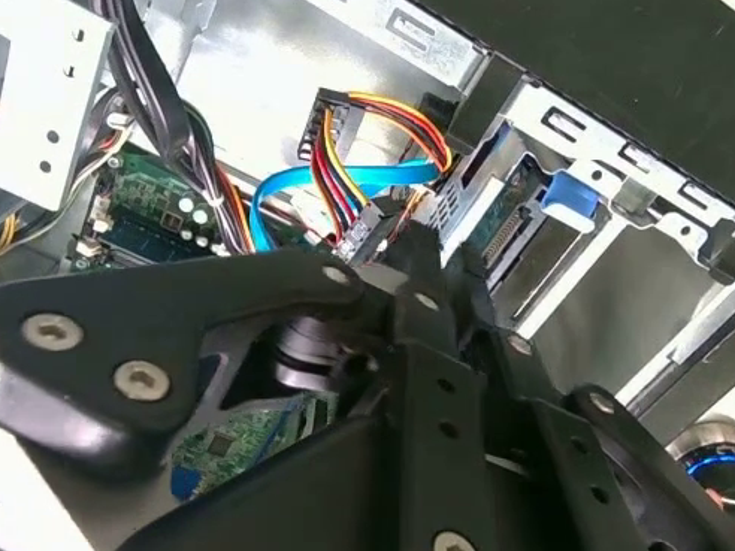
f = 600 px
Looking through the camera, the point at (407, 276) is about 13 centimeters away.
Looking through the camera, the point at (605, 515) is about 8 centimeters away.
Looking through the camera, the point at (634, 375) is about 20 centimeters away.
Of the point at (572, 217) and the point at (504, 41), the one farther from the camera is the point at (572, 217).
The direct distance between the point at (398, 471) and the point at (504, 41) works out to 11 centimeters.
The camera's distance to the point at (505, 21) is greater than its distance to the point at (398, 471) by 7 centimeters.
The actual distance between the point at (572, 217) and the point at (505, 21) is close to 6 centimeters.
